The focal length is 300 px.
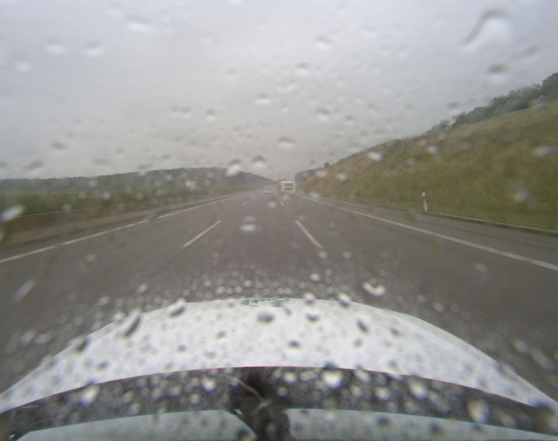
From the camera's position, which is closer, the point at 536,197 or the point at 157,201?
the point at 536,197

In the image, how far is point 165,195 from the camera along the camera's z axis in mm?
22567

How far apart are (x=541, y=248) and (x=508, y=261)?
2.18 meters

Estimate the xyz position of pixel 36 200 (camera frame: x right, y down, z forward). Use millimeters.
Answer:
(-8205, -647, 9527)

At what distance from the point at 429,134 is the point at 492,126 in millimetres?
24042

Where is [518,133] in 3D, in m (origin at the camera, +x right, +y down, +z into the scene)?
(16.81, -6.16, 21.54)

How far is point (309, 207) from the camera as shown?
21854mm

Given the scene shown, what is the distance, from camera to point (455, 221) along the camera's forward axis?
498 inches

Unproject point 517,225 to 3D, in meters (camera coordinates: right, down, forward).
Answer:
(8.31, 0.10, 11.08)

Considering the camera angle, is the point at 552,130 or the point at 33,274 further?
the point at 552,130

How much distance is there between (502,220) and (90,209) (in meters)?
17.0

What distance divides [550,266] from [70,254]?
10.1 m

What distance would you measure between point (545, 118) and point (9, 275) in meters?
28.5

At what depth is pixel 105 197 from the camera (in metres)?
14.0

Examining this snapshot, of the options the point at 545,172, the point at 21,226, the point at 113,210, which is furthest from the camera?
the point at 545,172

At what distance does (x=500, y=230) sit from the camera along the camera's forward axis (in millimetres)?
10161

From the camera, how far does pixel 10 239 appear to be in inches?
312

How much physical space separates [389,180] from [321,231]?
26355 mm

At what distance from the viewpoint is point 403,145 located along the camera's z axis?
46784mm

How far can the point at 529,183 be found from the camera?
49.7 feet

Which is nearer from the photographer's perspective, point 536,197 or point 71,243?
point 71,243

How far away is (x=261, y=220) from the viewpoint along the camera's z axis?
1405 cm

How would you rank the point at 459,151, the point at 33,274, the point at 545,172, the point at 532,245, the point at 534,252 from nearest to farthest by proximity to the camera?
the point at 33,274, the point at 534,252, the point at 532,245, the point at 545,172, the point at 459,151
